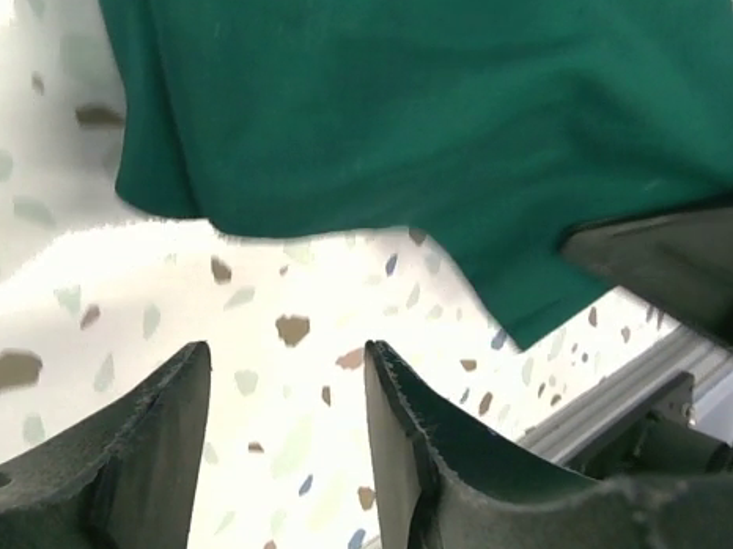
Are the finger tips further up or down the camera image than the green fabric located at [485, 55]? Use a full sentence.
In the camera image, the finger tips appear further down.

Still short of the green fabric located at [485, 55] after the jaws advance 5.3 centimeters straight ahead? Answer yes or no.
yes

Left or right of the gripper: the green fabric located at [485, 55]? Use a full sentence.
Relative to the gripper, the green fabric located at [485, 55] is on the right.

